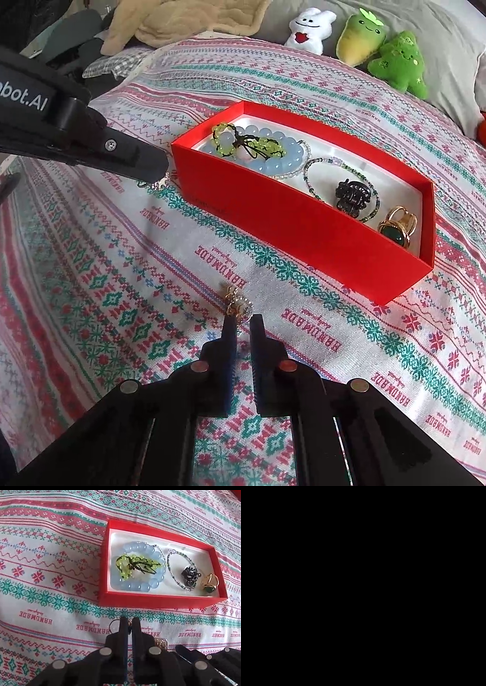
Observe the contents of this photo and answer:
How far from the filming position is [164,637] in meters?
0.19

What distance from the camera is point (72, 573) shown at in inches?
7.00

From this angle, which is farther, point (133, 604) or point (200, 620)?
point (200, 620)

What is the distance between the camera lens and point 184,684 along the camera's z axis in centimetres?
5.2

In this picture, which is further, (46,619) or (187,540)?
(187,540)

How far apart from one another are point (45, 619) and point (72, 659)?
0.05 m

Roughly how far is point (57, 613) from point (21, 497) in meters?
0.21

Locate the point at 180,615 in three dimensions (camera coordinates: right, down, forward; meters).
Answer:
(0.087, 0.040, 0.203)

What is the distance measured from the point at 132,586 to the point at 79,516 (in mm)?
134

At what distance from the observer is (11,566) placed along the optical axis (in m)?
0.15

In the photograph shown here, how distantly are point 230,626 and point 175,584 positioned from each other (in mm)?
173

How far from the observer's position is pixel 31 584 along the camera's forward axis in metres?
0.15

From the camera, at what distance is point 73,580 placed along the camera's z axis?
177 mm

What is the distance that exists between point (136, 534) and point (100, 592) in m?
0.09

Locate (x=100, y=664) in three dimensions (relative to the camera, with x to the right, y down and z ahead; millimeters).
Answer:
(-11, 40, 71)

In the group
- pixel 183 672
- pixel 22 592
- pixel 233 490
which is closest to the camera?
pixel 183 672

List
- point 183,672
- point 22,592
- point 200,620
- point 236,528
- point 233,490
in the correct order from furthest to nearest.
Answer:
point 233,490 → point 236,528 → point 200,620 → point 22,592 → point 183,672

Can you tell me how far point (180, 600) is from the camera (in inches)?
6.38

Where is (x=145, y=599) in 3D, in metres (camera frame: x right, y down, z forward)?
(0.025, 0.012, 0.151)

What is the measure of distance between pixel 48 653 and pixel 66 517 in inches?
7.24

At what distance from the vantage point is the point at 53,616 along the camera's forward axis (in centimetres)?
15.7

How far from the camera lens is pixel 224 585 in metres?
0.18
